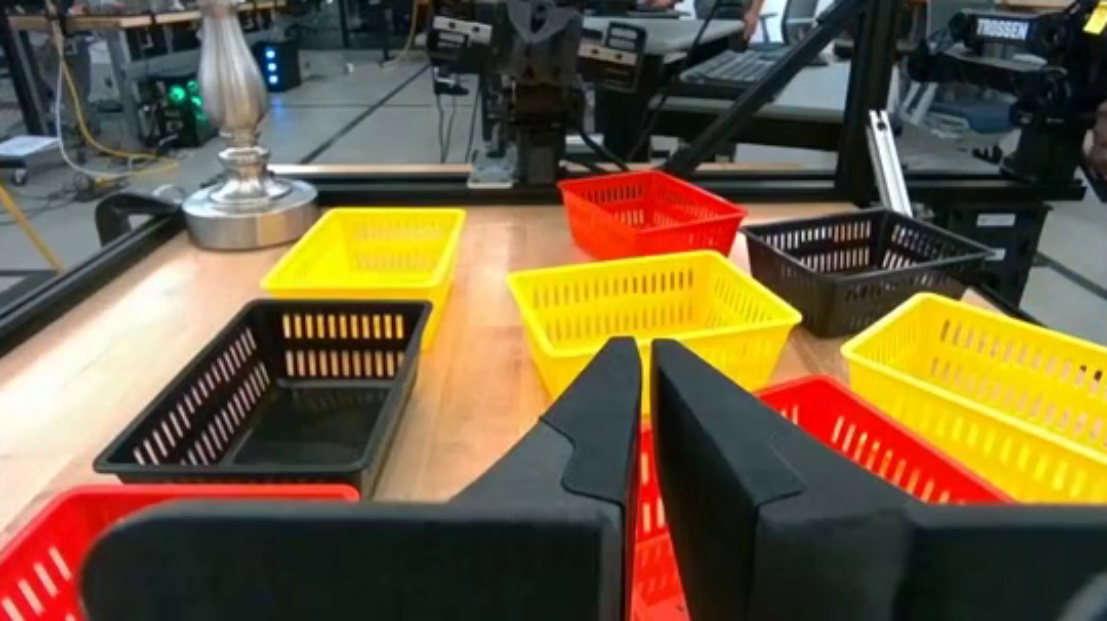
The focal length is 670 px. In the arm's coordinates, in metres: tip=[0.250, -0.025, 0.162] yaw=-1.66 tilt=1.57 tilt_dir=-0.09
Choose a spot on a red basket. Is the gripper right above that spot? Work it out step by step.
Red basket: pixel (23, 587)
Spot straight below the gripper: below the picture
Offset right in the picture ≈ -0.196 m
Offset up in the picture ≈ 0.072 m
Picture right, in the arm's axes = (cos(yaw), sin(yaw)) = (cos(-1.66), sin(-1.66)) = (-0.089, -0.996)
Picture up, in the arm's axes = (-sin(yaw), cos(yaw)) = (0.996, -0.089)
Move = offset right * picture right + offset up * picture up = -0.196 * (-0.089, -0.996) + 0.072 * (0.996, -0.089) = (0.089, 0.189) m
New position = tip + move = (0.250, -0.025) + (0.089, 0.189) = (0.339, 0.164) m
Length of the move = sqrt(0.089^2 + 0.189^2) = 0.209 m
Lined up (within 0.02 m)? 0.209 >= 0.02, so no
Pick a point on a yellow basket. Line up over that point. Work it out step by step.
Yellow basket: pixel (1071, 419)
Spot straight below the gripper: below the picture
Offset right in the picture ≈ 0.259 m
Offset up in the picture ≈ 0.213 m
Picture right, in the arm's axes = (cos(yaw), sin(yaw)) = (cos(-1.66), sin(-1.66)) = (-0.089, -0.996)
Picture up, in the arm's axes = (-sin(yaw), cos(yaw)) = (0.996, -0.089)
Move = offset right * picture right + offset up * picture up = 0.259 * (-0.089, -0.996) + 0.213 * (0.996, -0.089) = (0.189, -0.277) m
New position = tip + move = (0.250, -0.025) + (0.189, -0.277) = (0.439, -0.302) m
Length of the move = sqrt(0.189^2 + (-0.277)^2) = 0.335 m
Already lined up (within 0.02 m)? 0.335 >= 0.02, so no
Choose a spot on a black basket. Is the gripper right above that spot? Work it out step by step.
Black basket: pixel (277, 412)
Spot straight below the gripper: below the picture
Offset right in the picture ≈ -0.185 m
Offset up in the picture ≈ 0.232 m
Picture right, in the arm's axes = (cos(yaw), sin(yaw)) = (cos(-1.66), sin(-1.66)) = (-0.089, -0.996)
Picture up, in the arm's axes = (-sin(yaw), cos(yaw)) = (0.996, -0.089)
Move = offset right * picture right + offset up * picture up = -0.185 * (-0.089, -0.996) + 0.232 * (0.996, -0.089) = (0.248, 0.164) m
New position = tip + move = (0.250, -0.025) + (0.248, 0.164) = (0.498, 0.139) m
Length of the move = sqrt(0.248^2 + 0.164^2) = 0.297 m
Lined up (within 0.02 m)? 0.297 >= 0.02, so no
